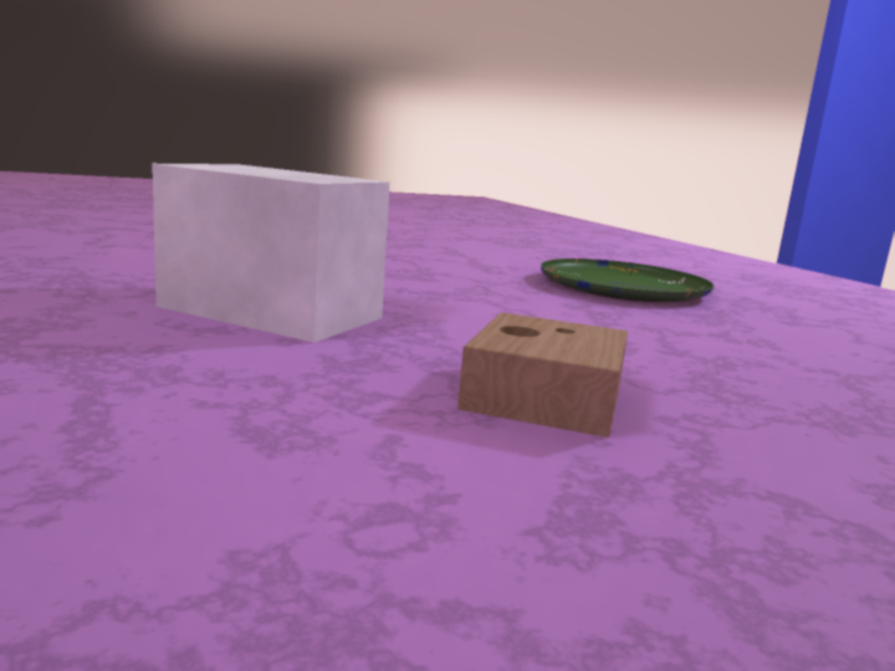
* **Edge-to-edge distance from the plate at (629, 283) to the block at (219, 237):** 17 cm
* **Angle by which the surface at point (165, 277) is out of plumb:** 0°
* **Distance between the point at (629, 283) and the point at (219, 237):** 34 cm
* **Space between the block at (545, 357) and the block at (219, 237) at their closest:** 9 cm
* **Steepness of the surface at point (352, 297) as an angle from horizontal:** 90°
